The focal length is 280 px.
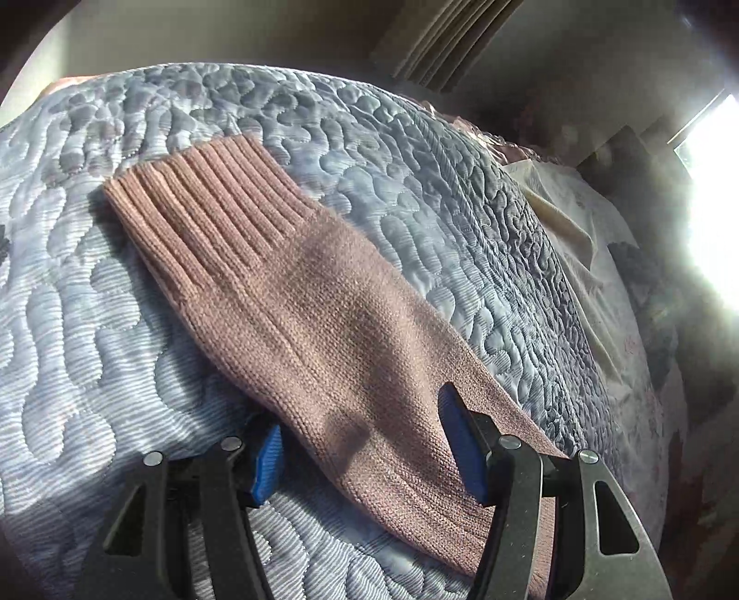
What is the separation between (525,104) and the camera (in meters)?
1.040

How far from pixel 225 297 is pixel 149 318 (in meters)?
0.033

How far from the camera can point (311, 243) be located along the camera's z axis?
13.1 centimetres

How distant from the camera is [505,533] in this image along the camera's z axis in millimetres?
41

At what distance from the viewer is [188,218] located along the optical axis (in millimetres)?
99

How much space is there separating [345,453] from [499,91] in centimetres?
146.3

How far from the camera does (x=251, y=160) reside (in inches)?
5.10

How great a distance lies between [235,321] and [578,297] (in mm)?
470

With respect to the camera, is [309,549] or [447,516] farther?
[447,516]

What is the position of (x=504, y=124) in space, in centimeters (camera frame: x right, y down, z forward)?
(71.0, -99.8, 112.0)

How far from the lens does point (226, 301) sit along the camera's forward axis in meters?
0.101

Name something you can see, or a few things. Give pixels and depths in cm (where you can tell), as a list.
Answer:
- grey-blue quilted bedspread [415, 184]: 22.0 cm
- cream floral sheet [582, 240]: 45.1 cm
- bright window [711, 198]

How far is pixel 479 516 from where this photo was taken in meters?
0.114

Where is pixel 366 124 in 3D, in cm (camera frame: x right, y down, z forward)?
(-0.3, -16.8, 21.0)

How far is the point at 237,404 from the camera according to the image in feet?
0.318

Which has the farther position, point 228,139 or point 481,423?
point 228,139

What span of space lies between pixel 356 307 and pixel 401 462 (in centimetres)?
7.4

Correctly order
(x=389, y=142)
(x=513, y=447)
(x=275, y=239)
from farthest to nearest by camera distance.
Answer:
(x=389, y=142), (x=275, y=239), (x=513, y=447)
